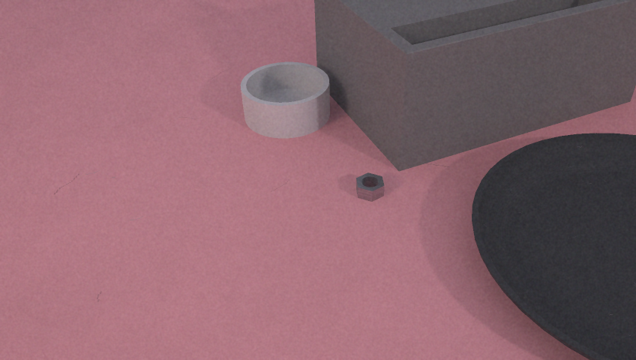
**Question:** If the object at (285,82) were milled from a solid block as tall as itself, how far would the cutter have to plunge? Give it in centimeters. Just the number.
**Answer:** 1.6

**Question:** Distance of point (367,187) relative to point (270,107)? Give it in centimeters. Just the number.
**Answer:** 7.5

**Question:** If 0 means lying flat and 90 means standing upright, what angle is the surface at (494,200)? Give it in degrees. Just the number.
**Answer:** 33

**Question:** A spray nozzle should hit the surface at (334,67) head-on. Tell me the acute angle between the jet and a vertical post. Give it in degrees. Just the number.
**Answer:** 90

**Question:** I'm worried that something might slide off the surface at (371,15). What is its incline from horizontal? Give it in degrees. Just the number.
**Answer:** 0

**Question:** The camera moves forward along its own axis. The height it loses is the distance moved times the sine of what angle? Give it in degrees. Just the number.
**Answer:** 38

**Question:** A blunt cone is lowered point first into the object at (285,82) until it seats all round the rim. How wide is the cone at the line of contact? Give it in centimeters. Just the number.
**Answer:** 4.4

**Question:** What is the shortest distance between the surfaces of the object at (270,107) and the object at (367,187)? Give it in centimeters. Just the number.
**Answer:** 5.5

